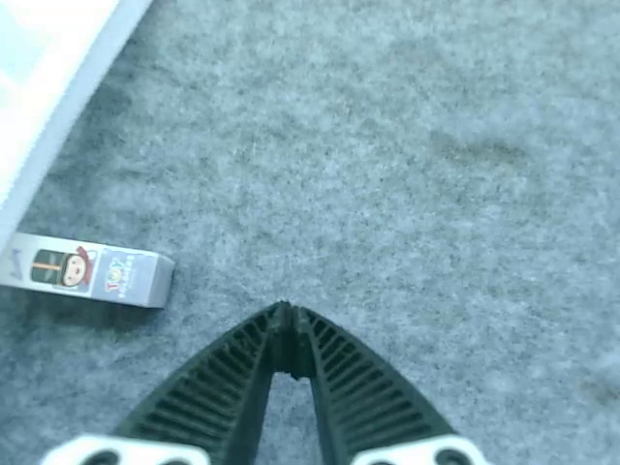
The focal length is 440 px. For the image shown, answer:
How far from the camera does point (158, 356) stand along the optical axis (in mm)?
137

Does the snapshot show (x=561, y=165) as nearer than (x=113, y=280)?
No

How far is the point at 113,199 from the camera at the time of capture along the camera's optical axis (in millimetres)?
149

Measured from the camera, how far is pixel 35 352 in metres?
0.137

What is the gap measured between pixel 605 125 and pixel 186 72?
0.153m

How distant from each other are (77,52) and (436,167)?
0.411 feet

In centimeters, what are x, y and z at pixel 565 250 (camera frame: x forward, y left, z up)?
(14.6, -8.1, -0.6)

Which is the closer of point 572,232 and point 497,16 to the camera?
point 572,232

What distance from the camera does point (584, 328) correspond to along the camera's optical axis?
14.0 centimetres

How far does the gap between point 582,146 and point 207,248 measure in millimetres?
135

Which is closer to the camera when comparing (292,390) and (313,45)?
(292,390)

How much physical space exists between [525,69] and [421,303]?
0.315 ft

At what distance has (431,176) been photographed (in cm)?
15.2

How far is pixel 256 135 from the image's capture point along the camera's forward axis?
0.509 feet

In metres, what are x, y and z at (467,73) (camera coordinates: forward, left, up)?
(0.162, -0.054, 0.059)

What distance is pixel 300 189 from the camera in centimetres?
15.1

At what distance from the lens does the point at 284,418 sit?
0.438ft

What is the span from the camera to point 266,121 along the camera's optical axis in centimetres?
15.6

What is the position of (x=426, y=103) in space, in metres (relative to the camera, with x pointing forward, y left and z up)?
(0.159, -0.038, 0.047)

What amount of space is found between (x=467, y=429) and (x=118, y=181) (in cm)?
13.9

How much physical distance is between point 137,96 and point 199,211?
5.0cm
